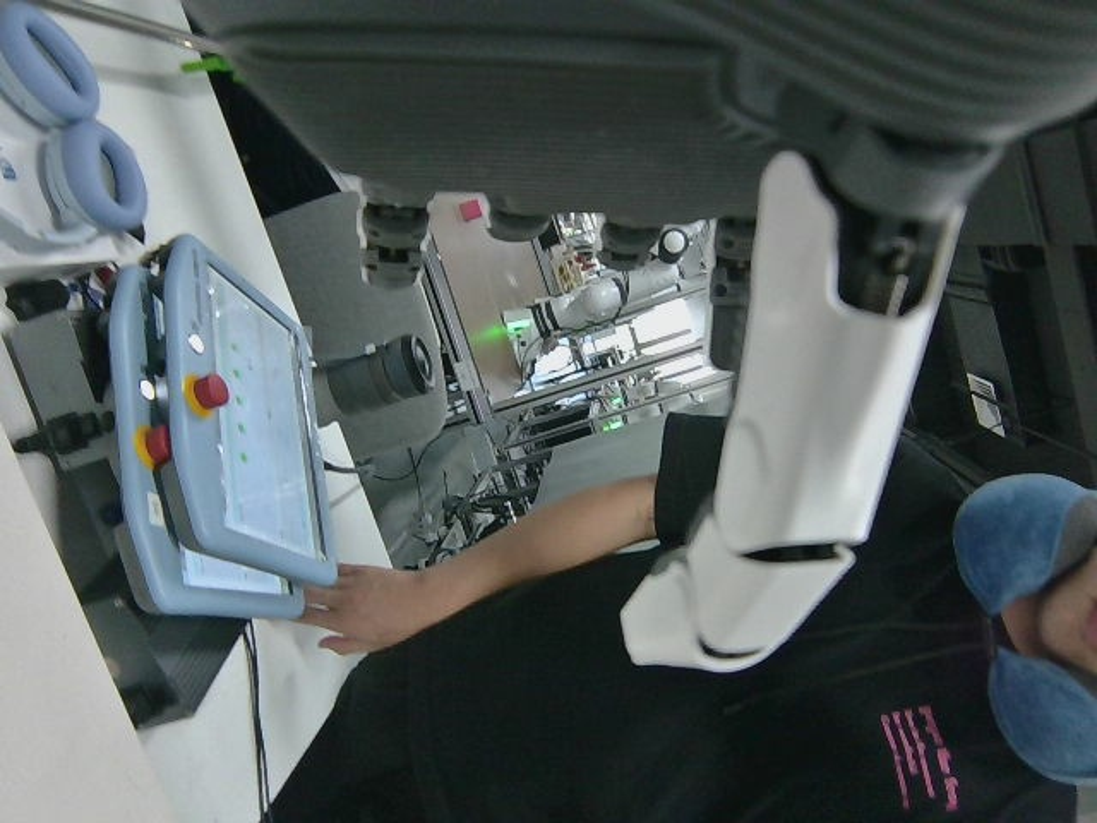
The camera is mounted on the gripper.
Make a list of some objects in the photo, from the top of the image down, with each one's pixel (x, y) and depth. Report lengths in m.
- light blue ring handle: [43, 71], 0.598 m
- light blue ring handle: [81, 186], 0.616 m

